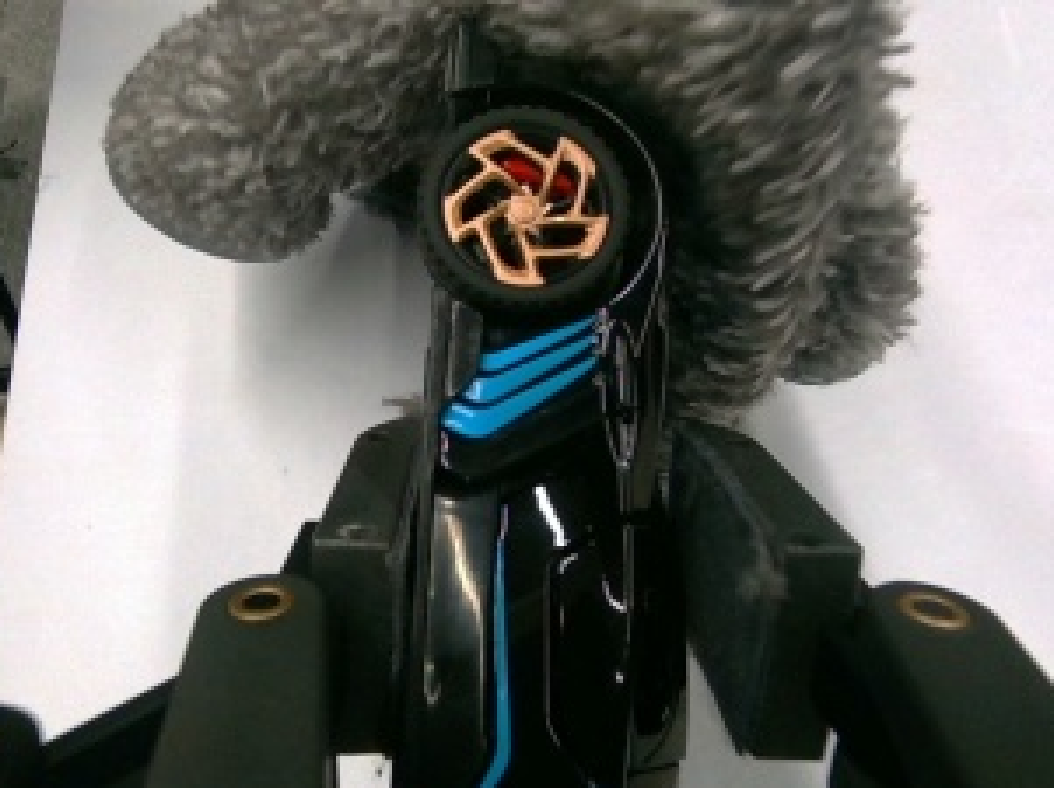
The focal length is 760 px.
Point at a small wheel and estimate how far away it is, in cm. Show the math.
Position in the image: (523, 201)
Opposite edges: (418, 211), (628, 211)
Span in the image = 628 - 418 = 210 px
Actual span ≈ 2.2 cm
Depth = focal length * actual span / span in the image = 760 * 2.2 / 210 = 8.0 cm
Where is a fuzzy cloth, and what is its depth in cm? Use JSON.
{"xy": [278, 103], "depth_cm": 12.4}
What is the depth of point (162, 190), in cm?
13.8
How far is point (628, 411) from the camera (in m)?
0.081
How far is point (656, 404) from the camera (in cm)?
8.3
